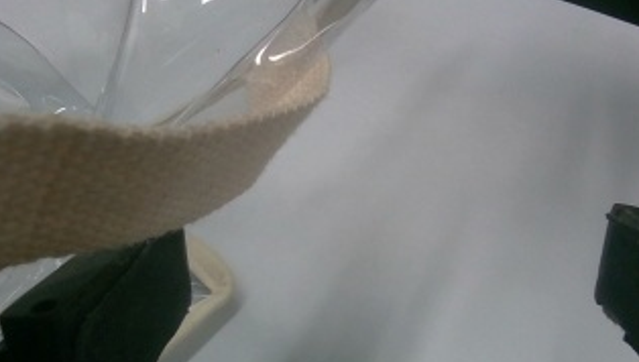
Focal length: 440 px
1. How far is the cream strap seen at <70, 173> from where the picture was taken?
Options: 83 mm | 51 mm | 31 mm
51 mm
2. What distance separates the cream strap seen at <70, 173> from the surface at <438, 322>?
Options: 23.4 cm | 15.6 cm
15.6 cm
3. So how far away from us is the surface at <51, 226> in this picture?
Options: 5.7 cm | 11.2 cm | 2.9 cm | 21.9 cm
5.7 cm
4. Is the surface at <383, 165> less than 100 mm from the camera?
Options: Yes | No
No
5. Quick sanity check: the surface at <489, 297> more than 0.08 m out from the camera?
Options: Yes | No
Yes
